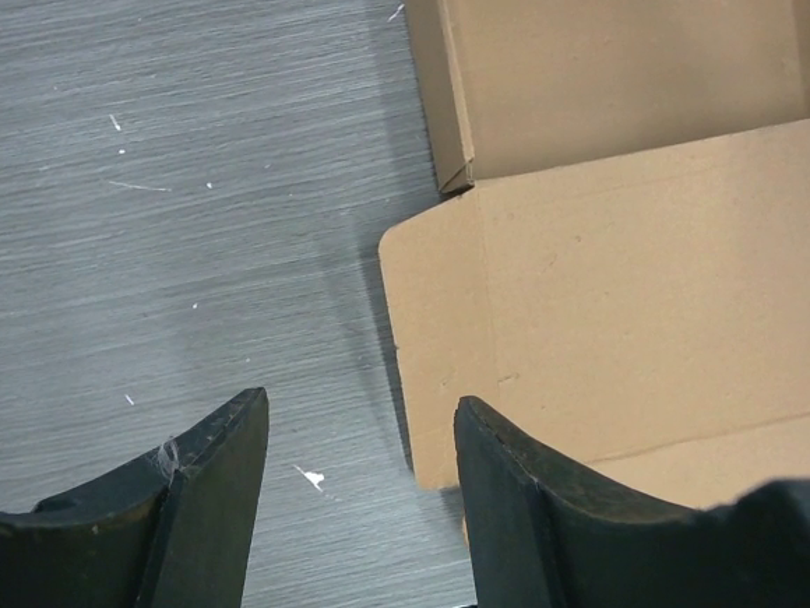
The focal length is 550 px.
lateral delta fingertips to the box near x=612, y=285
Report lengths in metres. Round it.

Right: 0.14 metres.

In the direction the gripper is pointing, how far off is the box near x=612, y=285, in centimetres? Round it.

13 centimetres.

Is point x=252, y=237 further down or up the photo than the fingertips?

Up.

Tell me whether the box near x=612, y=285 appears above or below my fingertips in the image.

Above.

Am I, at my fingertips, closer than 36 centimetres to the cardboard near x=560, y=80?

Yep.

